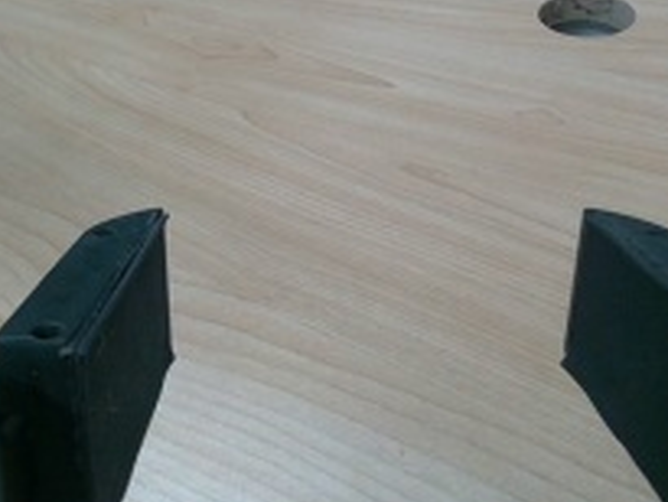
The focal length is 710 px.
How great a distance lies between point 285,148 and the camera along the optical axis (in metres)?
0.318

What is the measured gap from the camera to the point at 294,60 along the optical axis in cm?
37.0

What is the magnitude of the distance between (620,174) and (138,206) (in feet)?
0.650

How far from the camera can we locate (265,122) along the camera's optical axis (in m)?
0.333

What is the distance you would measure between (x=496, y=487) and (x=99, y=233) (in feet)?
0.489

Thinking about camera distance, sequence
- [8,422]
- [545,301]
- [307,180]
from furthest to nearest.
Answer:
[307,180] → [545,301] → [8,422]

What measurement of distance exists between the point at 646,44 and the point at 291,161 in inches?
7.33

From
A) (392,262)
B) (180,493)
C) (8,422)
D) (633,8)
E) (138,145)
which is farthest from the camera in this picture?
(633,8)

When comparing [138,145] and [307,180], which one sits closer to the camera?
[307,180]

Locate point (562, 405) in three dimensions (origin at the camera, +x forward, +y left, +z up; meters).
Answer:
(0.216, -0.068, -0.046)

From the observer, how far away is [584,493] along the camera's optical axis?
197mm

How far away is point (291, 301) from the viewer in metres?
0.255

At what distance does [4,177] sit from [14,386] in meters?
0.289

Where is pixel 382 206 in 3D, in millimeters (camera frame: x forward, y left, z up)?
(284, -19, 18)

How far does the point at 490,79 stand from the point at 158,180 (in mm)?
163

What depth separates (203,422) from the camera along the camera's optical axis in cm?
22.5

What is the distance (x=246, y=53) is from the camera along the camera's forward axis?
1.252 feet

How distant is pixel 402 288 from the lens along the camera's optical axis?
0.253 m

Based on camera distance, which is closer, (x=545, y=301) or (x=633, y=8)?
(x=545, y=301)

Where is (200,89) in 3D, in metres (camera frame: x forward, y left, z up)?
(0.360, 0.069, 0.083)

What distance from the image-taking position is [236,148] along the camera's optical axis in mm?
322

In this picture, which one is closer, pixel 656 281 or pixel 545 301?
pixel 656 281

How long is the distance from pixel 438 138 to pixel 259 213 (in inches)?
3.40
